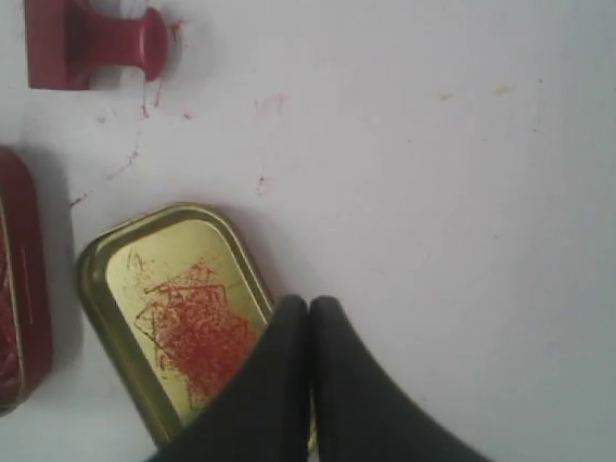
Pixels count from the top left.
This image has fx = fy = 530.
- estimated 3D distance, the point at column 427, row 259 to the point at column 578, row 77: 9 cm
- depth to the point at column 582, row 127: 21 cm
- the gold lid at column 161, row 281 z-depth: 24 cm
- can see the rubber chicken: 0
